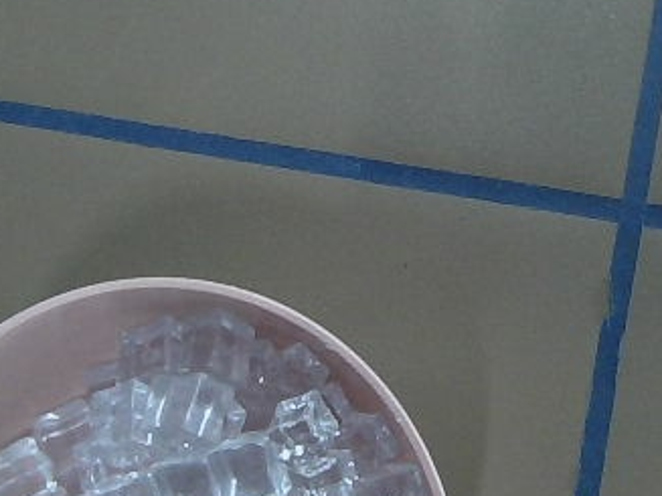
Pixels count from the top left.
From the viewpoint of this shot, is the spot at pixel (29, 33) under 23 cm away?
no
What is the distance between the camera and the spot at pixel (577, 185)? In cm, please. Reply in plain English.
The camera sees the spot at pixel (577, 185) at a depth of 38.7 cm.
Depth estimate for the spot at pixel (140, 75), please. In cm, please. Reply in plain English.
The distance between the camera and the spot at pixel (140, 75) comes out to 42.8 cm.
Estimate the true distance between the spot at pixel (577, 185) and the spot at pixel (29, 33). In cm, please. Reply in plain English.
As the crow flies, the spot at pixel (577, 185) to the spot at pixel (29, 33) is 25.8 cm.
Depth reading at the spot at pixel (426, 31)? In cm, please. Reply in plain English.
From the viewpoint of this photo, the spot at pixel (426, 31) is 40.5 cm away.
